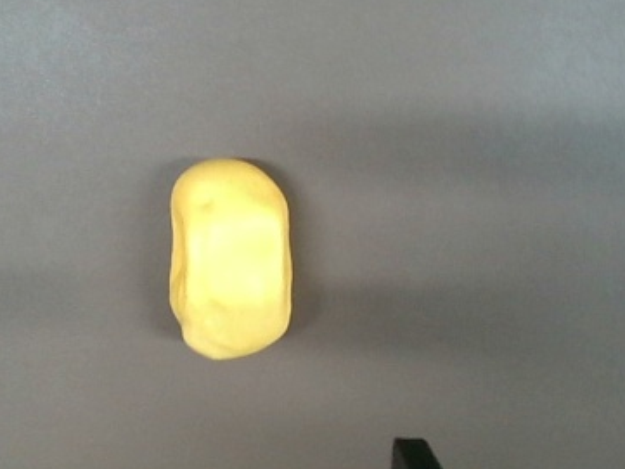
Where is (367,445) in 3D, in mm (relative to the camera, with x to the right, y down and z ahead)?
(28, 112, 361)

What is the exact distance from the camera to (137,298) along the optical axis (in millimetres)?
336

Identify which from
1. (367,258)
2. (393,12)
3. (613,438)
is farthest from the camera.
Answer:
(613,438)

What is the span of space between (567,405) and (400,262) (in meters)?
0.117

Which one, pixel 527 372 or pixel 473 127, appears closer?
pixel 473 127

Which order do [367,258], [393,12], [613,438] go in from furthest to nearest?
1. [613,438]
2. [367,258]
3. [393,12]

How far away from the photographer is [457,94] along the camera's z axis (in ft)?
1.072

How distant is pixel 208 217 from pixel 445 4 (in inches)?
5.89

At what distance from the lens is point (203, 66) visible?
0.316 m

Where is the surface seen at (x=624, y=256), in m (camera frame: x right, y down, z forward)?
(0.153, 0.011, 0.349)

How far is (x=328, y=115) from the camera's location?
32.4cm

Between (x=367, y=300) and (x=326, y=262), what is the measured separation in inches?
1.14

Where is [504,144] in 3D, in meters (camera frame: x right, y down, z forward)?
(0.091, -0.043, 0.333)

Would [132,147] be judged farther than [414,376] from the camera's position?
No

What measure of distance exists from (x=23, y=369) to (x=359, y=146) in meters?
0.209

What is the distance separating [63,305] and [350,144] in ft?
0.548

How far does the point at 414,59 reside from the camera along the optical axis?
322mm

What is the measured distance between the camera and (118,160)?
32.2cm

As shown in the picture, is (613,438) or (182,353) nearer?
(182,353)

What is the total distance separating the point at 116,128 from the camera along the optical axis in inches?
12.54

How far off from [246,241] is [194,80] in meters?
0.088

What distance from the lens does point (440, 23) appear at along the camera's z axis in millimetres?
320

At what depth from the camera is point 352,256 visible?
1.113ft
